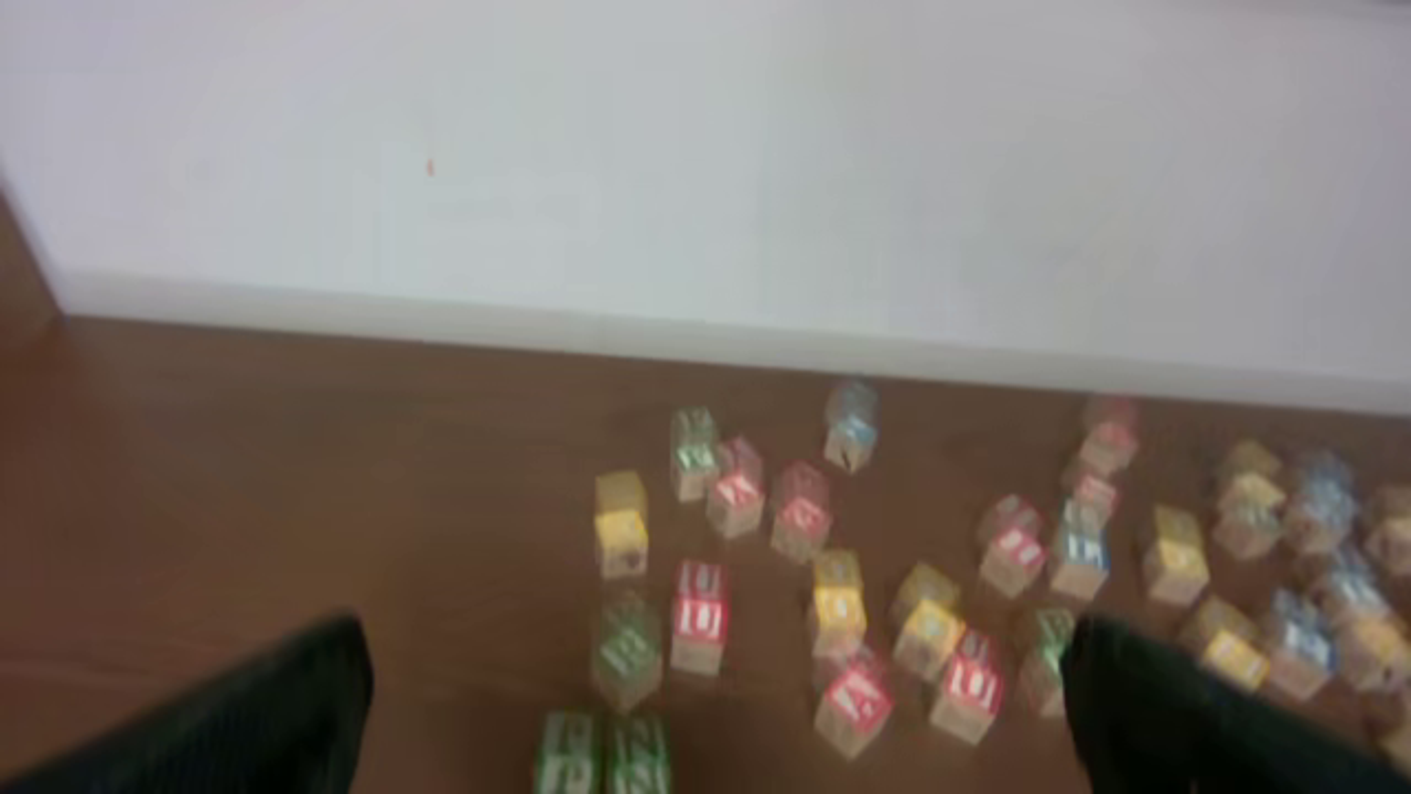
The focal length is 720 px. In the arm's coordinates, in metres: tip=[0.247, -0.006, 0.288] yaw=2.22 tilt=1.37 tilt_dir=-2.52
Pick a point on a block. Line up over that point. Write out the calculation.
Block: pixel (801, 492)
Spot straight below the gripper: below the picture
Gap right in the picture ≈ 0.097 m
Gap up in the picture ≈ 0.303 m
Picture right, in the arm's axes = (cos(yaw), sin(yaw)) = (cos(2.22), sin(2.22)) = (-0.605, 0.797)
Picture up, in the arm's axes = (-sin(yaw), cos(yaw)) = (-0.797, -0.605)
Move = gap right × picture right + gap up × picture up = 0.097 × (-0.605, 0.797) + 0.303 × (-0.797, -0.605) = (-0.300, -0.106) m
Target = tip + move = (0.247, -0.006) + (-0.300, -0.106) = (-0.053, -0.112) m
Distance to move = √((-0.300)² + (-0.106)²) = 0.318 m
Lined up before moving (within 0.02 m)? 0.318 ≥ 0.02, so no
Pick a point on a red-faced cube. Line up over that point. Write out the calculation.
Red-faced cube: pixel (1010, 565)
Spot straight below the gripper: below the picture
Gap right in the picture ≈ 0.240 m
Gap up in the picture ≈ 0.260 m
Picture right, in the arm's axes = (cos(yaw), sin(yaw)) = (cos(2.22), sin(2.22)) = (-0.605, 0.797)
Picture up, in the arm's axes = (-sin(yaw), cos(yaw)) = (-0.797, -0.605)
Move = gap right × picture right + gap up × picture up = 0.240 × (-0.605, 0.797) + 0.260 × (-0.797, -0.605) = (-0.352, 0.034) m
Target = tip + move = (0.247, -0.006) + (-0.352, 0.034) = (-0.105, 0.028) m
Distance to move = √((-0.352)² + 0.034²) = 0.354 m
Lined up before moving (within 0.02 m)? 0.354 ≥ 0.02, so no
